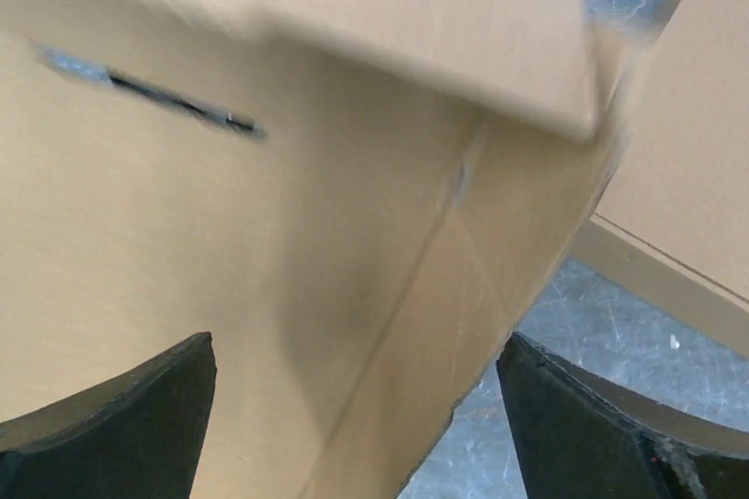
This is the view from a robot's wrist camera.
How much more forward travel do the fingers need to be level with the box near (723, 232) (metres)? Round it. Just the number. -> 0.15
How far laterally do the gripper fingers have to travel to be aligned with the box near (723, 232) (metres)? Round it. -> right: 0.23
